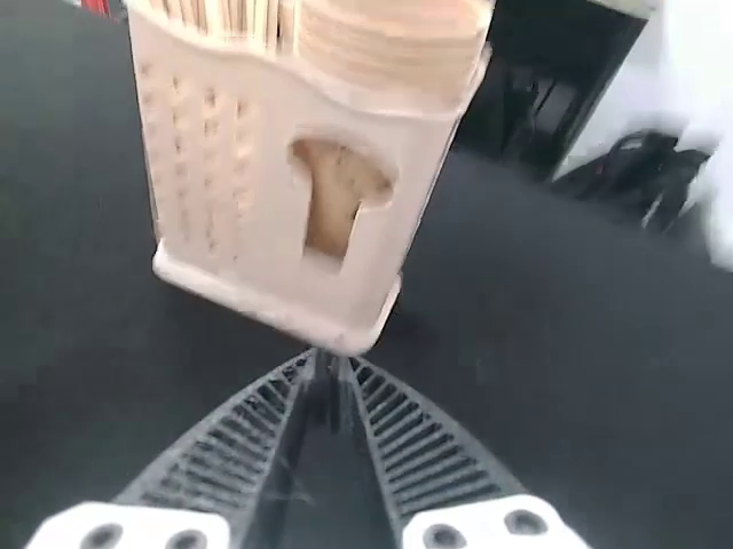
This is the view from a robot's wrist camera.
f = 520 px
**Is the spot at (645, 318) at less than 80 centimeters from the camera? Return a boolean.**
true

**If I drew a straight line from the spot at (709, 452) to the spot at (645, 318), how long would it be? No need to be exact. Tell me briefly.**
~9 centimeters

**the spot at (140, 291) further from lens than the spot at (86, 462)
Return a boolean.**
true

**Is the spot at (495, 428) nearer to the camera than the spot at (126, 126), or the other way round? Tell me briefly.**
The spot at (495, 428), I think.

